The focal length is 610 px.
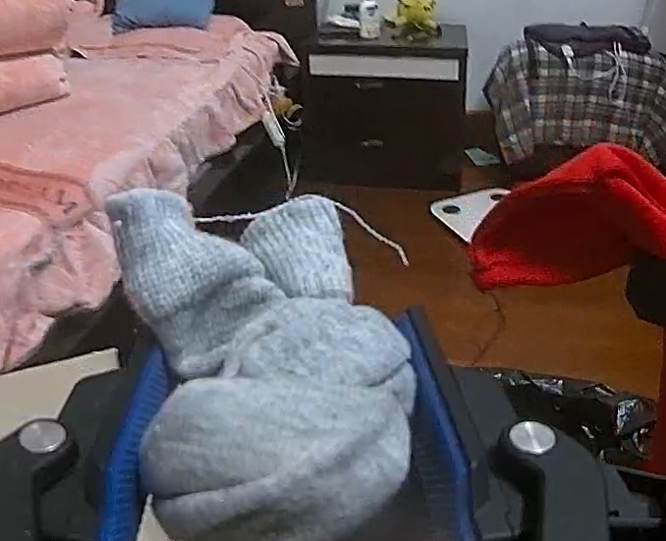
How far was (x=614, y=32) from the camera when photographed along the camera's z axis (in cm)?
167.6

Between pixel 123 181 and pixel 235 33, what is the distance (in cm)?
95.4

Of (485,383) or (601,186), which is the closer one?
(485,383)

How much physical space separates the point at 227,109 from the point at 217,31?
1.340 feet

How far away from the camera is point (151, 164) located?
1181 millimetres

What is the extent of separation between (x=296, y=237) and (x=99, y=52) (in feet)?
6.23

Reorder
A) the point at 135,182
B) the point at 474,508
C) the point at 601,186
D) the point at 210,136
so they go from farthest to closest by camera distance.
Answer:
1. the point at 210,136
2. the point at 135,182
3. the point at 601,186
4. the point at 474,508

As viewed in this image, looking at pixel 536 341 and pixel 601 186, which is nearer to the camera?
pixel 601 186

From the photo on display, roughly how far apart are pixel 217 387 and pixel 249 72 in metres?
1.70

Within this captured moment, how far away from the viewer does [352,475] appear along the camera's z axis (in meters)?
0.08

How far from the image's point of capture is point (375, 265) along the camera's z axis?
5.111 feet

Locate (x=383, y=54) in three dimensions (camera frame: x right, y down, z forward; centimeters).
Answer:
(15.6, -63.2, 169.6)

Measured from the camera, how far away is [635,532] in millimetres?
70

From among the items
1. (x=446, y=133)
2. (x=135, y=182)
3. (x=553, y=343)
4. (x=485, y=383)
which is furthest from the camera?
(x=446, y=133)

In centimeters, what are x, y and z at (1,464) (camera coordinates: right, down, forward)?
(-4.5, 2.9, 7.2)

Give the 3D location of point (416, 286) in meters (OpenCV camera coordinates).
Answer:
(0.206, 0.041, 1.478)

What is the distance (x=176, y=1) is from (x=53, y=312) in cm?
128.6

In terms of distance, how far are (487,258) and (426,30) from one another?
1.85m

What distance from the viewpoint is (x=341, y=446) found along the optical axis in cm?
8.0

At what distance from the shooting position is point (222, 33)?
177.1 cm

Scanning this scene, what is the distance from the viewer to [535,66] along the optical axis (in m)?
1.70

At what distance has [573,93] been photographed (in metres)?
1.72
